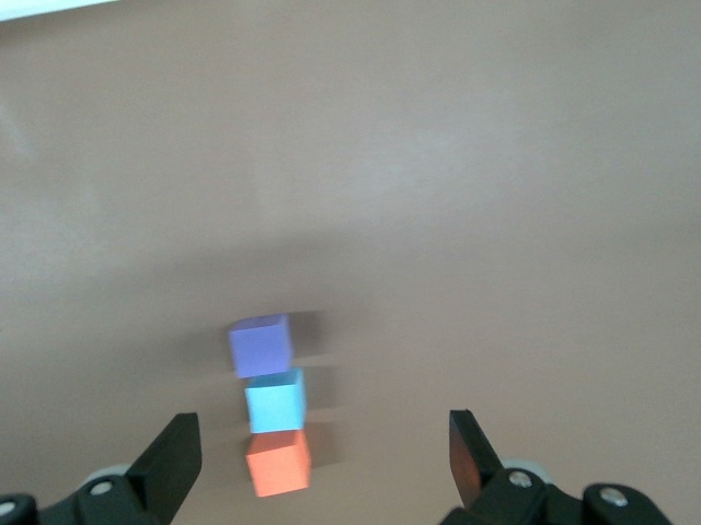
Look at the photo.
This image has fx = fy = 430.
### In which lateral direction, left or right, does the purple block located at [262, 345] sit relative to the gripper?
Left

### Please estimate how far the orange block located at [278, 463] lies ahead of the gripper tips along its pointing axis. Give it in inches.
13.6in

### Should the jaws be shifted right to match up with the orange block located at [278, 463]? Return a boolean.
False

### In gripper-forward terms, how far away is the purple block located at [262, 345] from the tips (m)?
0.340m

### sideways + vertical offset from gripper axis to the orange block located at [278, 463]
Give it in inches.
3.1in to the left and 9.2in down

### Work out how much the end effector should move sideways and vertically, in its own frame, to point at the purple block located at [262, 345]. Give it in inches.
3.8in to the left and 3.0in down

